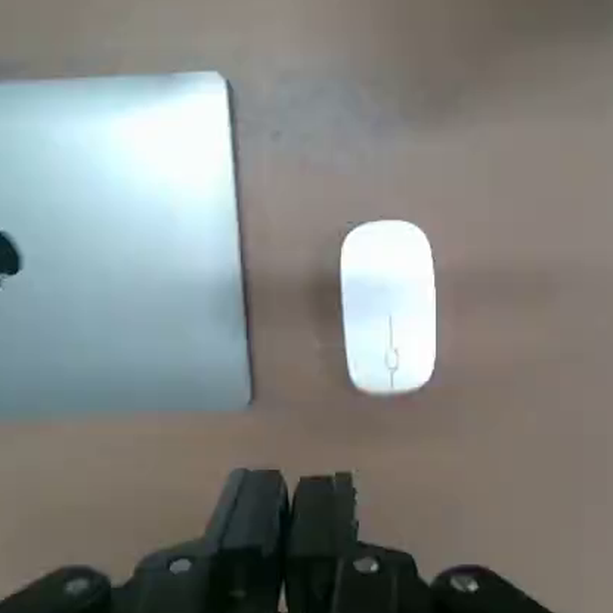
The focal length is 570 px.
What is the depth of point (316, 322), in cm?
37.8
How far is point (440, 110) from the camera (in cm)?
35.0
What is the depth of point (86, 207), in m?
0.353
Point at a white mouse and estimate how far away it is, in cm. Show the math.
Position in the image: (387, 272)
Endpoints: (384, 220), (393, 393)
Apparent size = sqrt((393 - 384)^2 + (393 - 220)^2) = 173 px
Actual size: about 11.3 cm
Depth = focal length * actual size / apparent size = 570 * 11.3 / 173 = 37.2 cm
